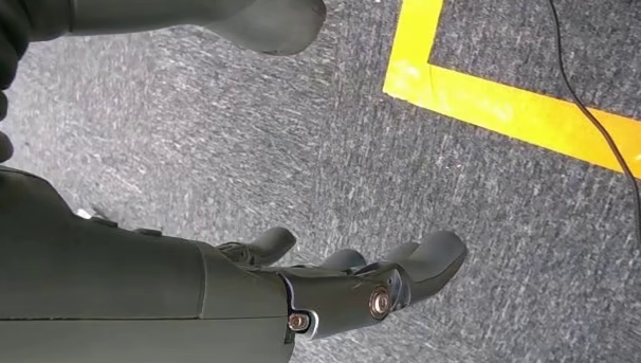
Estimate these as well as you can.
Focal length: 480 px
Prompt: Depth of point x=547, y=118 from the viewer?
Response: It's roughly 40.1 centimeters from the lens.

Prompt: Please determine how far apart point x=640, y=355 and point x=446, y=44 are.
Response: Just about 32.0 centimeters.

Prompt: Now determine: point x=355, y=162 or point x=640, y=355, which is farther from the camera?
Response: Point x=355, y=162 is the farther one.

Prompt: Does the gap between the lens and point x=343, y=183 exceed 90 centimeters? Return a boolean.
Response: false

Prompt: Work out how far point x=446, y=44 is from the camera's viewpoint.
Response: About 44.1 centimeters from the camera.

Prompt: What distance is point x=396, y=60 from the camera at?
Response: About 46.8 centimeters.

